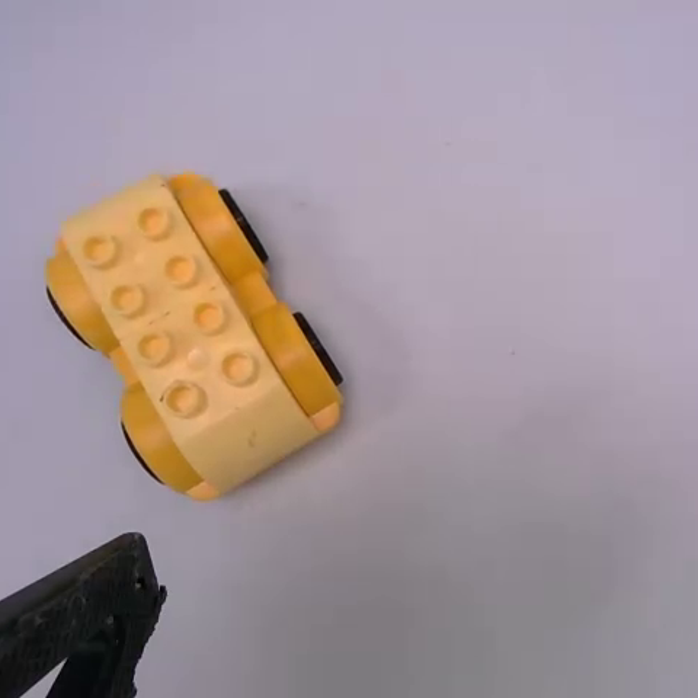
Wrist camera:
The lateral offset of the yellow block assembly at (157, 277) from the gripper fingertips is 7 cm to the left.
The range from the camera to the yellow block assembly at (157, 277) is 15 cm.
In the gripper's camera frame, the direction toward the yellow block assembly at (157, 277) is up.
